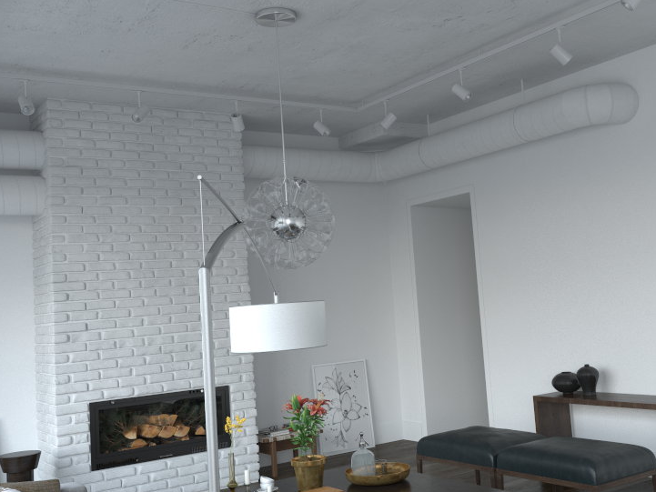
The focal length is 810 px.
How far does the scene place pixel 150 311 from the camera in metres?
6.69

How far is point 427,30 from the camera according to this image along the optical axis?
530 centimetres

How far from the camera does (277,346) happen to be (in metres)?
3.46

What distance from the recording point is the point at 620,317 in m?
6.18

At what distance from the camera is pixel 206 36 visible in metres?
5.22

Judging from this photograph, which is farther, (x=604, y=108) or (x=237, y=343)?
(x=604, y=108)

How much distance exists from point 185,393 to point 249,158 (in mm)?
2158

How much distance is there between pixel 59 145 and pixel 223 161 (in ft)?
4.51

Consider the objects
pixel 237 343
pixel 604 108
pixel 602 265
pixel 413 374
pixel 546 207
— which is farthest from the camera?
pixel 413 374

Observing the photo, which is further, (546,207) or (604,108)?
(546,207)

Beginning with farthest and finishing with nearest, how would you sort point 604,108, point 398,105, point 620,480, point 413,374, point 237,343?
1. point 413,374
2. point 398,105
3. point 604,108
4. point 620,480
5. point 237,343

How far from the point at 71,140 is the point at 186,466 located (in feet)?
9.10

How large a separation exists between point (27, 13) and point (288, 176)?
1.75 meters

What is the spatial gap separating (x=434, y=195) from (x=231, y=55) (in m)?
3.13

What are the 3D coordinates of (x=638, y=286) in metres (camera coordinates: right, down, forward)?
(2.37, 0.31, 6.03)

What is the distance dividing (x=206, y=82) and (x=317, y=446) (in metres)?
3.78

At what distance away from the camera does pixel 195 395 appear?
22.4 ft

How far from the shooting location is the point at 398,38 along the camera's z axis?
17.9ft

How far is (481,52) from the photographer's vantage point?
5.84 metres

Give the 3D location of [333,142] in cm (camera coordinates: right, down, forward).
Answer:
(6, -110, 850)

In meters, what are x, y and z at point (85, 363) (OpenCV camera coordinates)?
(-1.86, 0.90, 6.40)

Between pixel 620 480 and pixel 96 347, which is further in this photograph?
pixel 96 347

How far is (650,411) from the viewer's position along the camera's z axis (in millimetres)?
5965
